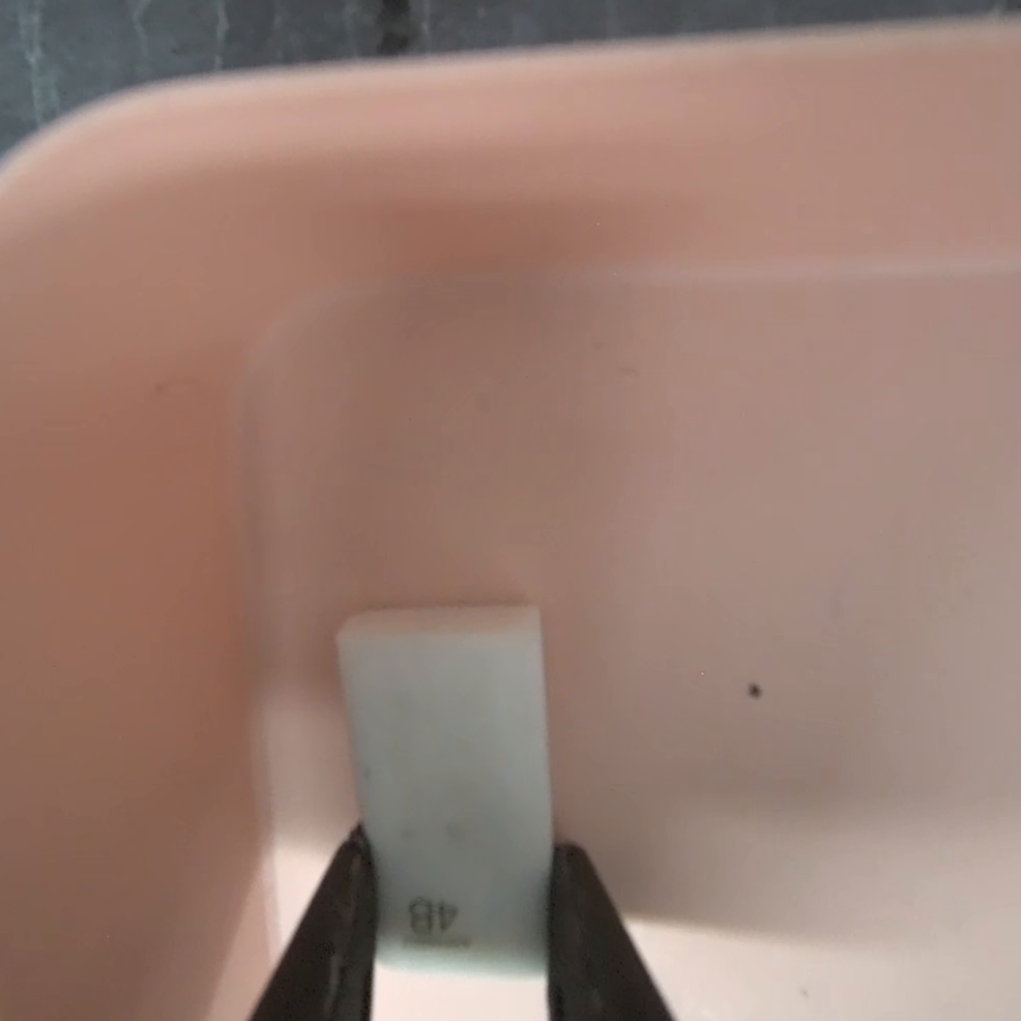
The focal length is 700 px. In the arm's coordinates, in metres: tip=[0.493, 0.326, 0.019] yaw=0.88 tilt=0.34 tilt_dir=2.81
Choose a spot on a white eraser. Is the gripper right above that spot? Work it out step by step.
White eraser: at (446, 770)
Going straight down, the gripper lands at: (477, 876)
Error right in the picture ≈ -0.003 m
Error up in the picture ≈ 0.019 m
Picture right, in the arm's axes = (cos(yaw), sin(yaw)) = (cos(0.88), sin(0.88)) = (0.637, 0.771)
Picture up, in the arm's axes = (-sin(yaw), cos(yaw)) = (-0.771, 0.637)
Move = error right × picture right + error up × picture up = -0.003 × (0.637, 0.771) + 0.019 × (-0.771, 0.637) = (-0.017, 0.010) m
Target = tip + move = (0.493, 0.326) + (-0.017, 0.010) = (0.476, 0.336) m
Distance to move = √((-0.017)² + 0.010²) = 0.01972 m
Lined up (within 0.02 m)? 0.01972 < 0.02, so yes
